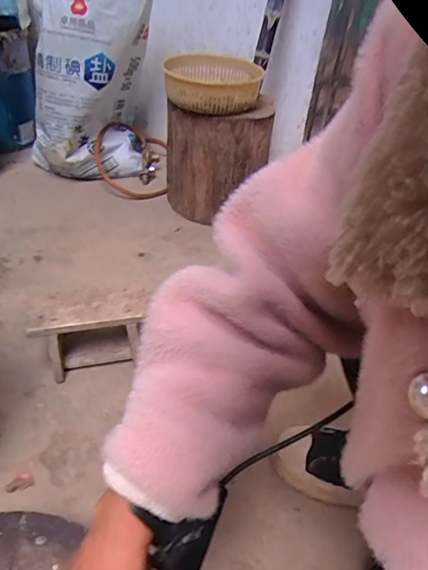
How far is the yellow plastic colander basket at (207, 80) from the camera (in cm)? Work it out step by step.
Edges: (164, 77), (261, 86)
Real size ≈ 22.1 cm
Size in the image = √((261 - 164)² + (86 - 77)²) = 97 px
Focal length ≈ 430 px
Distance from the camera = focal length · real size / size in the image = 430 · 22.1 / 97 = 98.0 cm
